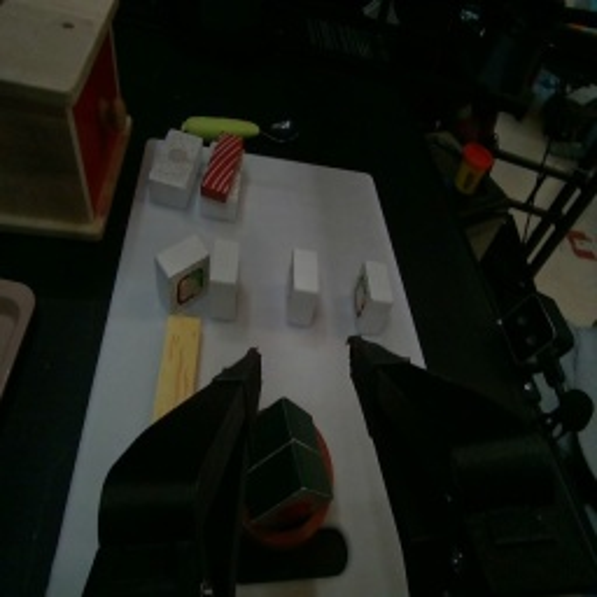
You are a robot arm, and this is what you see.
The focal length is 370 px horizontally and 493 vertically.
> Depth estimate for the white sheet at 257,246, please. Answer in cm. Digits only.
36.6
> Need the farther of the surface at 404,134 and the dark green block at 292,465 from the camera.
surface at 404,134
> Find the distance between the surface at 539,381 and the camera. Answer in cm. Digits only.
35.9
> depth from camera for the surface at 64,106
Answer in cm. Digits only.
25.6
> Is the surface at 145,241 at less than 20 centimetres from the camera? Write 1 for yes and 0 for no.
0
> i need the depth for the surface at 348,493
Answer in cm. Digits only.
26.3
